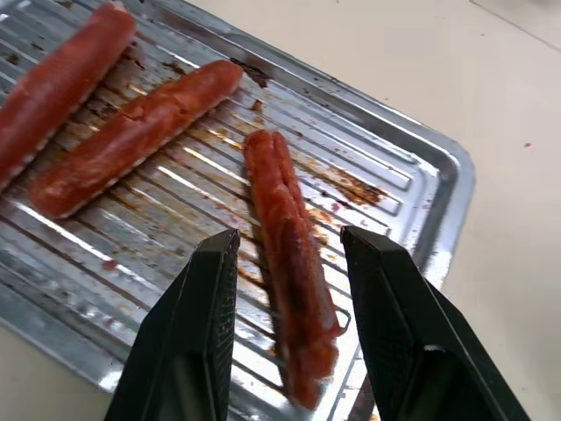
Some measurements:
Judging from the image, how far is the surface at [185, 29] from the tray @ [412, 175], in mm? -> 140 millimetres
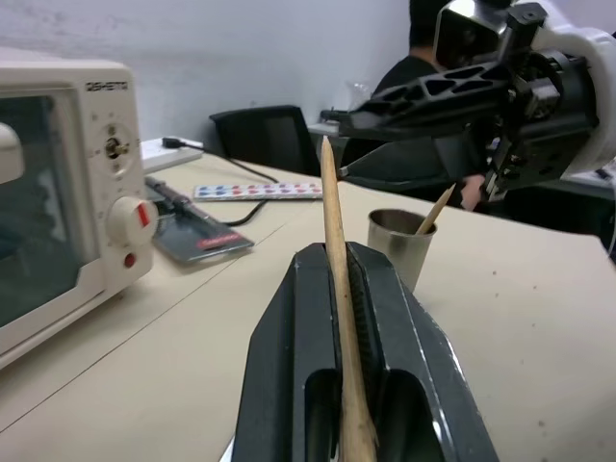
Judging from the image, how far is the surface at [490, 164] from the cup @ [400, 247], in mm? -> 187 millimetres
